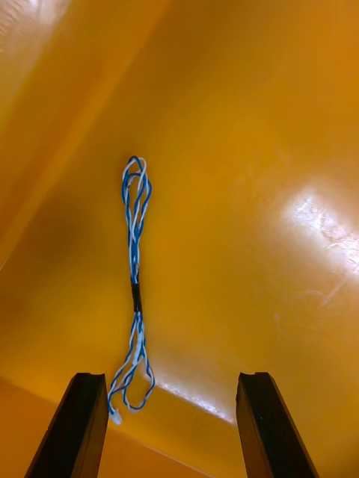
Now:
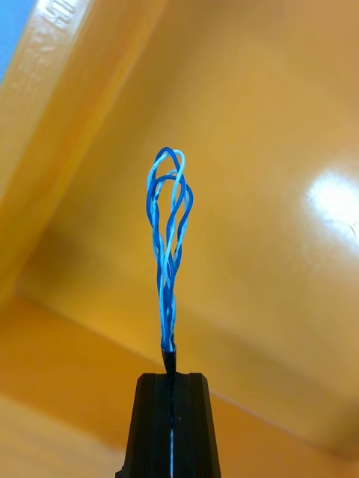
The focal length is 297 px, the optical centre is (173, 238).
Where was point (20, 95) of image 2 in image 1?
out of view
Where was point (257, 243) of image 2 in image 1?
[229, 313]
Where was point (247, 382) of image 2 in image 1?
[213, 452]
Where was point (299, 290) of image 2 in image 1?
[272, 361]
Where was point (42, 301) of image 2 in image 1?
out of view
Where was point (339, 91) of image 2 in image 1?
[324, 160]
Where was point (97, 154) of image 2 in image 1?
[50, 212]
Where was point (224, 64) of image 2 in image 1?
[200, 123]
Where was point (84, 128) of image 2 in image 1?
[35, 185]
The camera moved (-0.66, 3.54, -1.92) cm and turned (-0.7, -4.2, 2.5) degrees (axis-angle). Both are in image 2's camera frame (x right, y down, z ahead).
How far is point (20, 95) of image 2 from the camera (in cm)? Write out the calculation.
Same point in image 1: out of view, so can't triangulate
Depth ≈ 9.7 cm
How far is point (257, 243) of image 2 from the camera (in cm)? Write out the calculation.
Same point in image 1: (229, 313)
Lens distortion: small
Corrected for the turn = (229, 313) rotated by (0.7, 4.2, -2.5) degrees = (255, 307)
Disparity in y = 307 - 243 = 64 px
Pixels from centre = 307 - 238 = 69 px
Depth = (focal length * move down - pixels from centre * move ahead) / disparity = (297 * 3.54 - 69 * (-1.92)) / 64 = (1051.38 - (-132.48)) / 64 = 1183.86 / 64 = 18.5 cm
